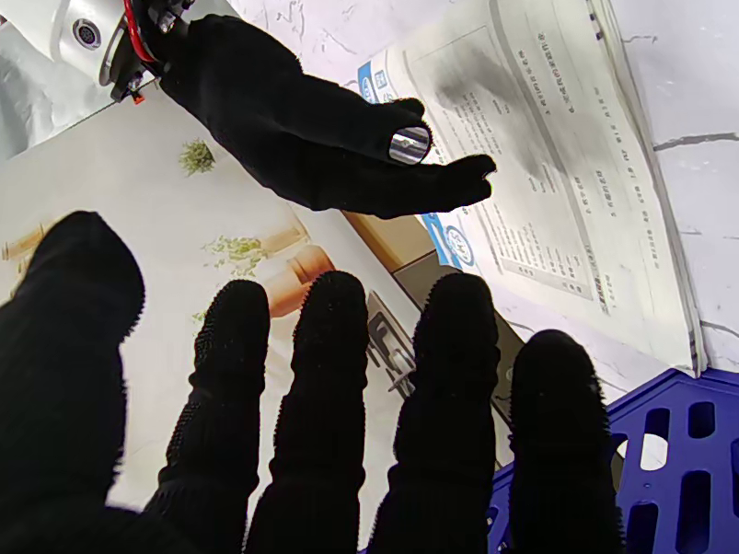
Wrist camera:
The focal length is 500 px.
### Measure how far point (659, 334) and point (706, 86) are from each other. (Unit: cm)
~13.5 cm

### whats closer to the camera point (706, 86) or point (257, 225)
Point (706, 86)

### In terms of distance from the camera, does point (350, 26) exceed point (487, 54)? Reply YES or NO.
YES

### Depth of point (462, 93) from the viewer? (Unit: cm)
~31.9 cm

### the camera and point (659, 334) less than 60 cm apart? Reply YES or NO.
YES

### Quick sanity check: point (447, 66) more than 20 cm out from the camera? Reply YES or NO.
YES

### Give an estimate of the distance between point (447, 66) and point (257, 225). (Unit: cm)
~57.6 cm

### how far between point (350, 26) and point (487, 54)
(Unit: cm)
~20.5 cm

